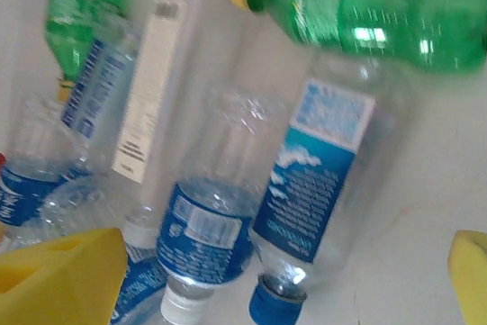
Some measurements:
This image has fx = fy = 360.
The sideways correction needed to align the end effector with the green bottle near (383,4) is 46 millimetres right.
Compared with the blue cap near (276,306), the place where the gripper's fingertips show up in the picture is higher.
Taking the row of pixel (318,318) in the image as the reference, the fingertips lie above it.
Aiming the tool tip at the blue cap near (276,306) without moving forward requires 5 millimetres left and 110 millimetres down.
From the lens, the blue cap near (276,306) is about 198 millimetres away.
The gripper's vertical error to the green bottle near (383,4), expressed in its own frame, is 46 millimetres up.
